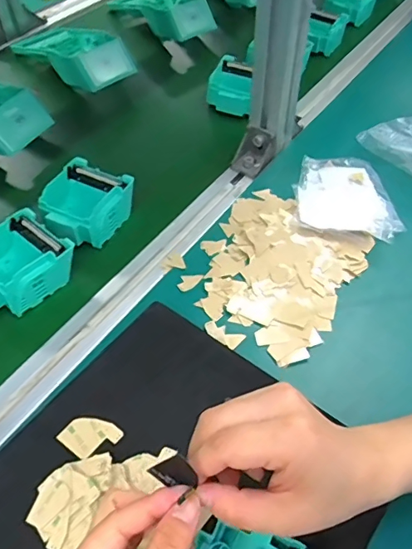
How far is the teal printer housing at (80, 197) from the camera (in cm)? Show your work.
Opposite edges: (44, 188), (128, 219)
Physical size ≈ 9.3 cm
Size in pixels = √((128 − 44)² + (219 − 188)²) = 90 px
Focal length ≈ 480 px
Depth = focal length × physical size / size in pixels = 480 × 9.3 / 90 = 49.6 cm
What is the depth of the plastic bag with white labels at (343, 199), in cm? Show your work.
Opposite edges: (296, 207), (405, 227)
Physical size ≈ 12.4 cm
Size in pixels = √((405 − 296)² + (227 − 207)²) = 111 px
Depth = focal length × physical size / size in pixels = 480 × 12.4 / 111 = 53.6 cm
